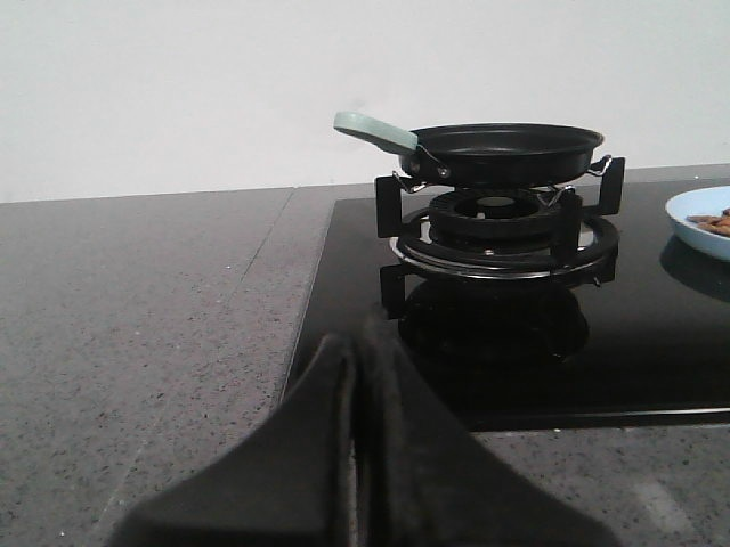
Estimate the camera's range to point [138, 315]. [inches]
That's 15.3 inches.
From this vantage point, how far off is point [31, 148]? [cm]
The camera is 71.6 centimetres from point [31, 148].
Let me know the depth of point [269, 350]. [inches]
Estimated at 13.0 inches.
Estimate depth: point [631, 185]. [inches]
Somewhere near 24.7 inches.
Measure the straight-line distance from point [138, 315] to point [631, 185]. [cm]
It's about 52.5 centimetres.
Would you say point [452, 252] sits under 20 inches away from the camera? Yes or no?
Yes.
